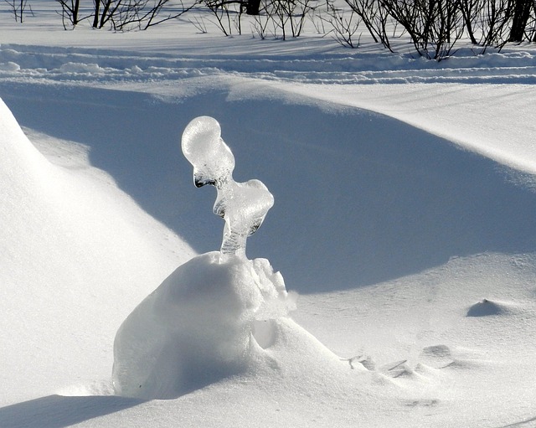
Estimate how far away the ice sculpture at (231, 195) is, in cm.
399.7
